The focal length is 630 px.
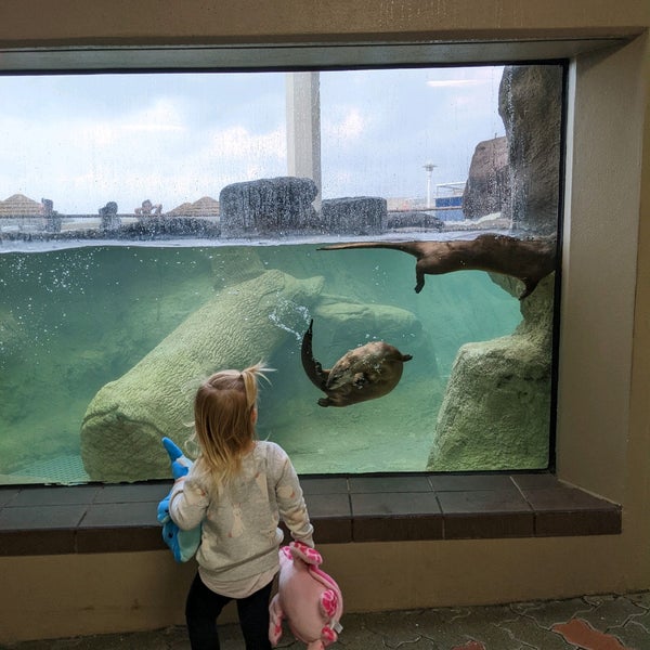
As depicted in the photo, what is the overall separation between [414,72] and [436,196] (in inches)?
21.9

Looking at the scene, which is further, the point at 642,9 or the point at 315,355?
the point at 315,355

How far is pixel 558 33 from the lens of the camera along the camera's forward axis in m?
2.34

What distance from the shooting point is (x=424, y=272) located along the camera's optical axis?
3.02m

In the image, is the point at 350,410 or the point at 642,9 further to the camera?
the point at 350,410

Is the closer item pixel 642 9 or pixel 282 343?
pixel 642 9

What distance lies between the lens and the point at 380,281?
3.11m

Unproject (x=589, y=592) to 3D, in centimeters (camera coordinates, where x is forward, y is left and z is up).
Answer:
(271, -114, -115)

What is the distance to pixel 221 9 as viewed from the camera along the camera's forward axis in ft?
7.59

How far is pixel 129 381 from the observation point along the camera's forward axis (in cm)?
317

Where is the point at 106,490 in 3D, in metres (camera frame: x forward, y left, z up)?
(2.92, 1.01, -0.77)

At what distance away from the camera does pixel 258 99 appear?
2854mm

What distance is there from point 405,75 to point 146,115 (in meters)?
1.18

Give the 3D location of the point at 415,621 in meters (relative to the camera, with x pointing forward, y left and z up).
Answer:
(2.60, -0.37, -1.23)

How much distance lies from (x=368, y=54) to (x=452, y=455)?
1.94 m

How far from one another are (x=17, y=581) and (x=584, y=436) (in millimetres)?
2487

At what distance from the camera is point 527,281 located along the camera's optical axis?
2975 mm

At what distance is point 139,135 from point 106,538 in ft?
5.78

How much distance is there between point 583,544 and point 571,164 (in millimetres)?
1626

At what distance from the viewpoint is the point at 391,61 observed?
106 inches

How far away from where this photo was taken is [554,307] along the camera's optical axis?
293 centimetres
